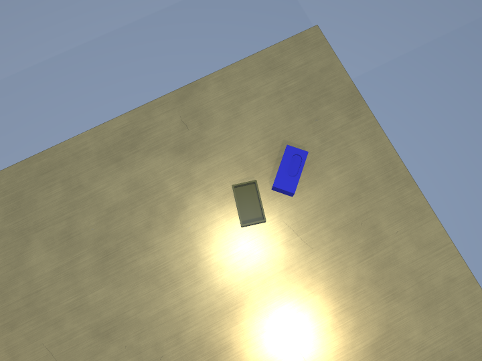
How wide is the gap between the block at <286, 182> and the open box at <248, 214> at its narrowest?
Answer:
21 millimetres
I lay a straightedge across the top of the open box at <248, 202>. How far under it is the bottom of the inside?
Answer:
15 millimetres
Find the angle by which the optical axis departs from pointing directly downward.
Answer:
13 degrees
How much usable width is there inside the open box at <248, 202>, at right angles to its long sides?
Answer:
34 millimetres
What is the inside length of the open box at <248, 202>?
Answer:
60 millimetres
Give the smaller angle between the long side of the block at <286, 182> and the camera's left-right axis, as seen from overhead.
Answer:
70 degrees
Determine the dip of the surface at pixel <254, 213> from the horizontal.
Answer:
0 degrees
